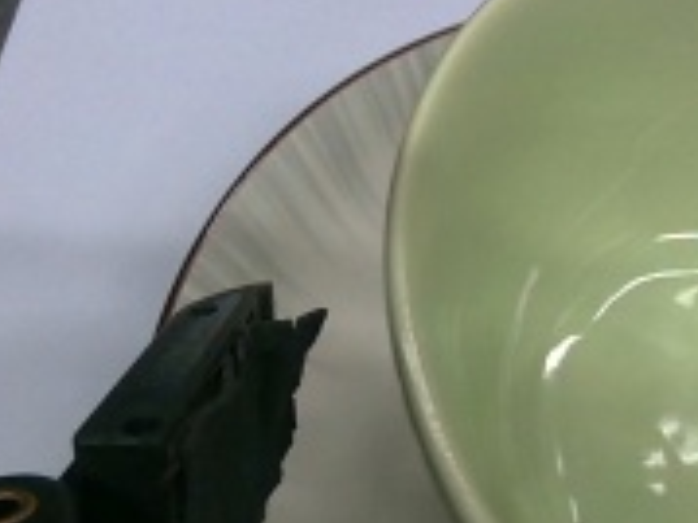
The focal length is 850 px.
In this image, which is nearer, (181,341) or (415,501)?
(181,341)

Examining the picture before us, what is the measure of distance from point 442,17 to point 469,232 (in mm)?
107

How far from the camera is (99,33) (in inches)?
8.01

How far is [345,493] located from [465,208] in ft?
0.177

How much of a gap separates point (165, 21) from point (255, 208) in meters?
0.083

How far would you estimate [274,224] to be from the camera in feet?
0.475

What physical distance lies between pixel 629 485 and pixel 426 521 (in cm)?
3.5

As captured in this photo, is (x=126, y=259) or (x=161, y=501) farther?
(x=126, y=259)

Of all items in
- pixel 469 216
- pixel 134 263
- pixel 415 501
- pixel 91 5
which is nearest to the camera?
pixel 469 216

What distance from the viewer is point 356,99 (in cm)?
15.3

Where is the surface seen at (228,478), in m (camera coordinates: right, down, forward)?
(-0.011, 0.021, 0.081)

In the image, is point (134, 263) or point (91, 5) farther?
point (91, 5)

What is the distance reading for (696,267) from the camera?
0.146 m

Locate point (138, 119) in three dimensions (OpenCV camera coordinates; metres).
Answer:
(-0.045, -0.030, 0.191)

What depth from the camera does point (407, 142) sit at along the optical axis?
93 millimetres

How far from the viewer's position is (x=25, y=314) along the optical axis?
0.543 ft

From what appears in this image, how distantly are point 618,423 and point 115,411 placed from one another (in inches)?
3.72

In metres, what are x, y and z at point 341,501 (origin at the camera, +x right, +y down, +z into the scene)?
(-0.001, 0.039, 0.136)

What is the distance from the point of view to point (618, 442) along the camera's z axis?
0.139 metres

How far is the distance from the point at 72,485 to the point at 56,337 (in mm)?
97

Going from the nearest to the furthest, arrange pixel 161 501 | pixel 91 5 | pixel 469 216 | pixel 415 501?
pixel 161 501, pixel 469 216, pixel 415 501, pixel 91 5

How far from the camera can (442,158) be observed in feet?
0.331

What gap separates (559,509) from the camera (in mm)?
134
